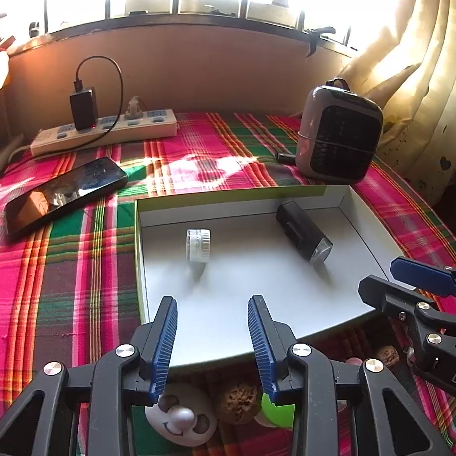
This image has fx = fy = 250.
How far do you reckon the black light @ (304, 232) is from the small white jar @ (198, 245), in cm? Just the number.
9.7
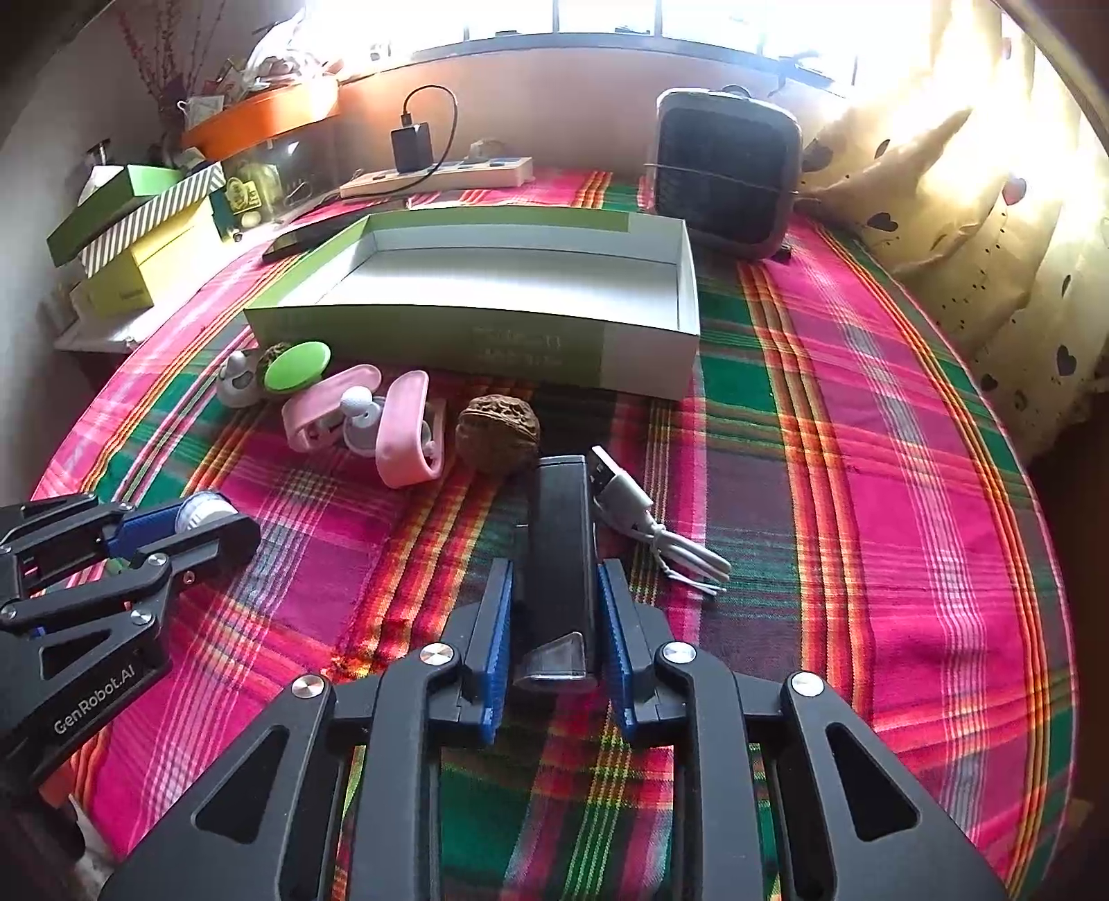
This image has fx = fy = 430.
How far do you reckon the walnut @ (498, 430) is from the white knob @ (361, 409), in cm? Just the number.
5.1
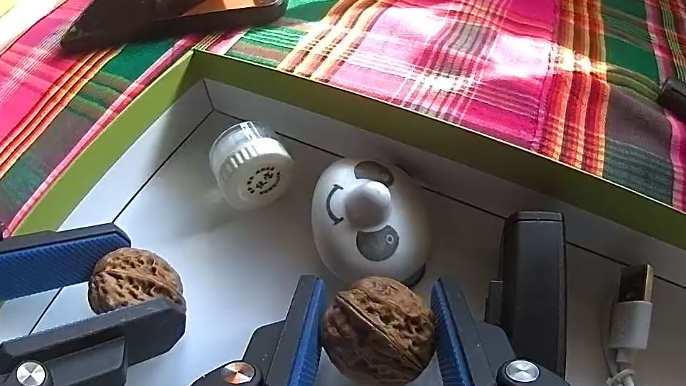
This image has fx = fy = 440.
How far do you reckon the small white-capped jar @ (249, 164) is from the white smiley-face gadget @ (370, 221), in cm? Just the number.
4.4
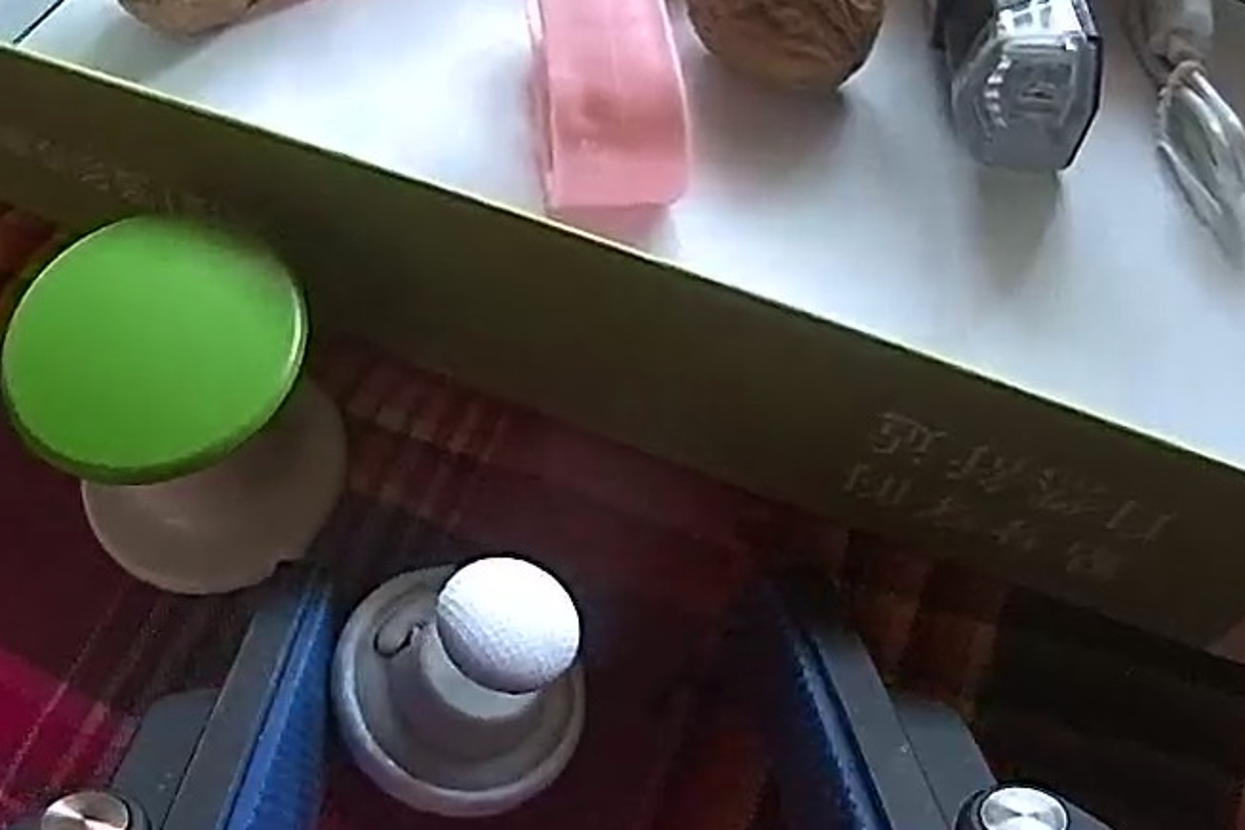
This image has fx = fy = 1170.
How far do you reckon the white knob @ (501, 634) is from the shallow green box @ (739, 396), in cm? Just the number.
3.8
